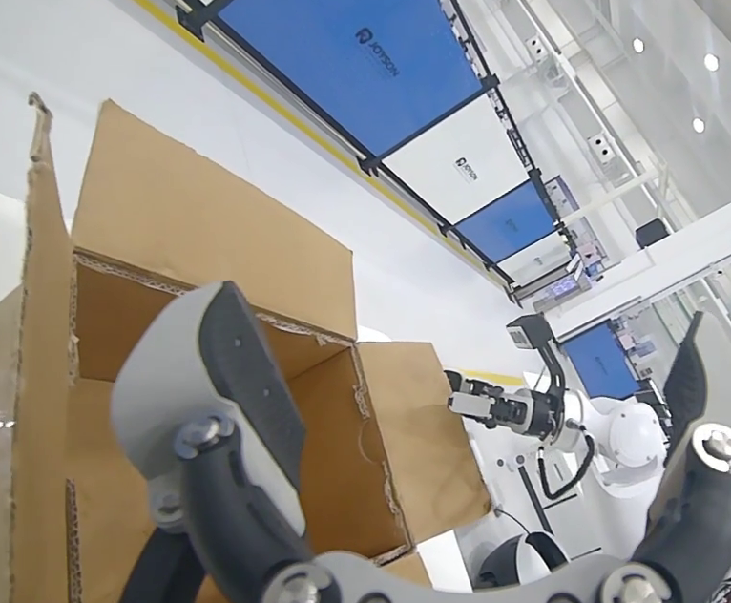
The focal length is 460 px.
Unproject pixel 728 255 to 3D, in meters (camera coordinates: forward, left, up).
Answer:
(5.626, -5.198, 0.671)

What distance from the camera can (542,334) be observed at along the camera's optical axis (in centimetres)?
51.1

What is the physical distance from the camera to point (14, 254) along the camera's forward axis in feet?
1.54

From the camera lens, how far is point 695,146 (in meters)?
6.45

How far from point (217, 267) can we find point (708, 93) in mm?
8515

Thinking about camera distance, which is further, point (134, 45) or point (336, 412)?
point (134, 45)

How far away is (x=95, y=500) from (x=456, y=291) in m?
3.71

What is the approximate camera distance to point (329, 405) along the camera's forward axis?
1.767ft

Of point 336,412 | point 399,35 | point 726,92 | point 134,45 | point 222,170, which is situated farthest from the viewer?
point 726,92

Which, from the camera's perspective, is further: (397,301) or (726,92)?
(726,92)

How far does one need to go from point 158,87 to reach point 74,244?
1.78m

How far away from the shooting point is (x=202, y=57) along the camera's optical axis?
2.19 m

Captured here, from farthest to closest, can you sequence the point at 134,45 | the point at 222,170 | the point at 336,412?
1. the point at 134,45
2. the point at 336,412
3. the point at 222,170

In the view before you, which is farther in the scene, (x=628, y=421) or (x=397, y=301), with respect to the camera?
(x=397, y=301)

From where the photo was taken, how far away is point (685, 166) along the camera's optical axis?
21.341 feet

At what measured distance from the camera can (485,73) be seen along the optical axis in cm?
289.5

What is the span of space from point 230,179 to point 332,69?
97.60 inches

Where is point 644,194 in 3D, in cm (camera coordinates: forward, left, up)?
(670.8, -453.0, 178.1)

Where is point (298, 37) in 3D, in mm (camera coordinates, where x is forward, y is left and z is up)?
(2416, 350, 1356)

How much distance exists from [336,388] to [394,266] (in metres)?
2.54

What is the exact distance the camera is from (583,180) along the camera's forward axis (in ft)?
22.03

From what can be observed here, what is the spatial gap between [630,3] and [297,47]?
7.14 meters

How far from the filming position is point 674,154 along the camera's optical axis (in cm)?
659.6
